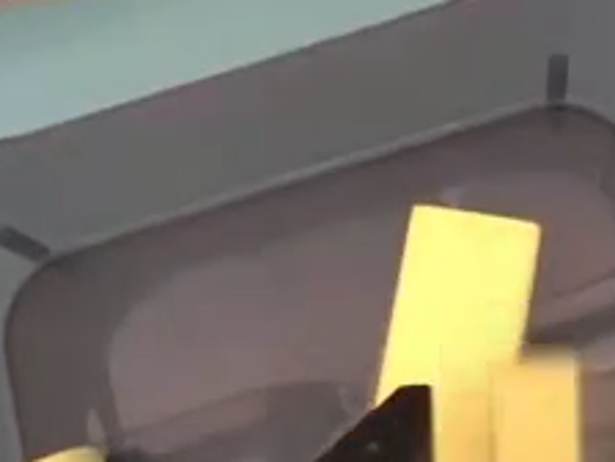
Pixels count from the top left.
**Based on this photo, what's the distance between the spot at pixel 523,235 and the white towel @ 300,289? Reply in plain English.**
I can't tell, because I don't see any white towel.

